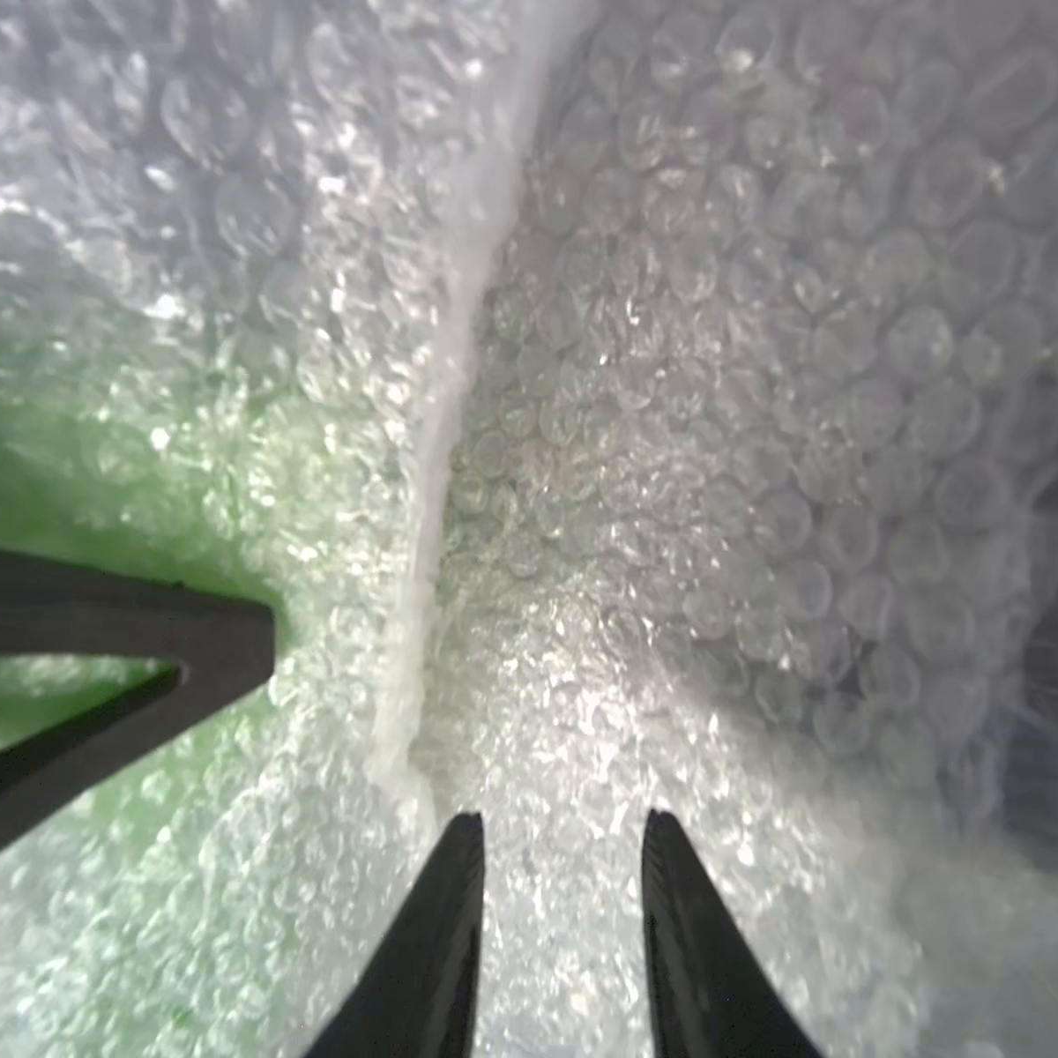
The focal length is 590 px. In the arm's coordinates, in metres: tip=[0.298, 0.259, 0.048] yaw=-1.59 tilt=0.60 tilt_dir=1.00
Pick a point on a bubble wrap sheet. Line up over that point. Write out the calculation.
Bubble wrap sheet: pixel (143, 236)
Spot straight below the gripper: (646, 745)
Gap right in the image ~ -0.050 m
Gap up in the image ~ 0.087 m
Image right, in the arm's axes = (cos(yaw), sin(yaw)) = (cos(-1.59), sin(-1.59)) = (-0.019, -1.000)
Image up, in the arm's axes = (-sin(yaw), cos(yaw)) = (1.000, -0.019)
Move = gap right * image right + gap up * image up = -0.050 * (-0.019, -1.000) + 0.087 * (1.000, -0.019) = (0.088, 0.048) m
Goal = tip + move = (0.298, 0.259) + (0.088, 0.048) = (0.386, 0.307) m
Distance to move = sqrt(0.088**2 + 0.048**2) = 0.100 m
Already lined up (within 0.02 m)? 0.100 >= 0.02, so no
